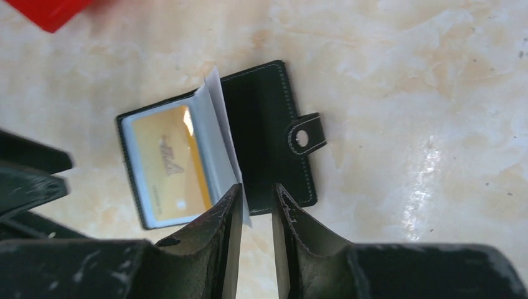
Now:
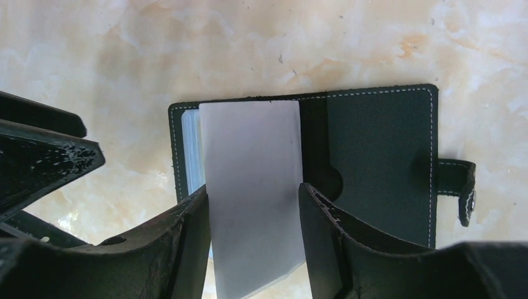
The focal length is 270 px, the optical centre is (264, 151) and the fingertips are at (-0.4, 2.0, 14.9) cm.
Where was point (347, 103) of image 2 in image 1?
[226, 86]
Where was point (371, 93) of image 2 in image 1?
[239, 76]
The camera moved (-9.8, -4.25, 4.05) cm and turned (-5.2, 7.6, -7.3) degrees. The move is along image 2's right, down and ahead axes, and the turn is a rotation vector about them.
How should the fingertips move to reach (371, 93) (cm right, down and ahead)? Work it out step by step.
Match in image 1: (239, 76)
Lens distortion: small
Without the rotation = (239, 76) rotated by (5.2, -7.6, 7.3) degrees = (213, 42)
Shift in x = 213 - 371 = -158 px
Pixels from centre = 213 - 264 = -51 px
Depth = (focal length * move right - pixels from centre * move ahead) / shift = (270 * (-9.8) - (-51) * 4.05) / (-158) = (-2646 - (-206.55)) / (-158) = -2439.45 / (-158) = 15.4 cm
Right of the camera = (x - centre x) * depth / focal length = (371 - 264) * 15.4 / 270 = 6.1 cm
Down from the camera = (y - centre y) * depth / focal length = (93 - 151) * 15.4 / 270 = -3.3 cm
From the fingertips = (right, down, depth) - fingertips = (6.1, -3.3, 15.4) - (-0.4, 2.0, 14.9) = (6.5, -5.3, 0.5) cm
Is that point where the fingertips would close? no
